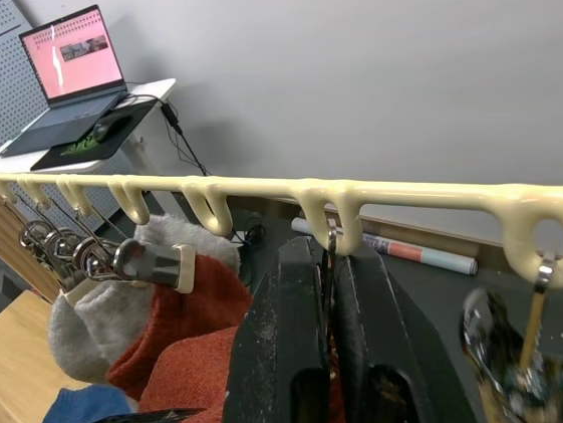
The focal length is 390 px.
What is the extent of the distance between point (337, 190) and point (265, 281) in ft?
0.078

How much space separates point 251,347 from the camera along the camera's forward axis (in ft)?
0.209

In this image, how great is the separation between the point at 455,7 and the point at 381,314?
2.594 ft

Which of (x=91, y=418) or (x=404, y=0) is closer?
(x=91, y=418)

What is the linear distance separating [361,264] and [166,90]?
1.056 metres

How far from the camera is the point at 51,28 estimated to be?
44.37 inches

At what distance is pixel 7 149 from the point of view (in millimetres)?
1116

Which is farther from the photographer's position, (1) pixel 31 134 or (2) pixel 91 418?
(1) pixel 31 134

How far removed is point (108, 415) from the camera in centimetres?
34.7

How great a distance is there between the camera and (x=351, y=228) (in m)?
0.082

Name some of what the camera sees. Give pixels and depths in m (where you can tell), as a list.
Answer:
- laptop [69,47]: 1.131 m
- empty clip [531,364]

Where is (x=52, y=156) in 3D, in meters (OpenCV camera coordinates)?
(-0.575, -0.139, 0.979)

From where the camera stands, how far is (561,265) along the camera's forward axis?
71 millimetres

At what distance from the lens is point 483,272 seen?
103.7cm

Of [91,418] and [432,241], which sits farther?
[432,241]

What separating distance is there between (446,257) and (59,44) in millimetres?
1266

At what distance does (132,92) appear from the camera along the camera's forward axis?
1110mm

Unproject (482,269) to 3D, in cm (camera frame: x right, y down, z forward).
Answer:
(54.2, 15.7, 104.3)
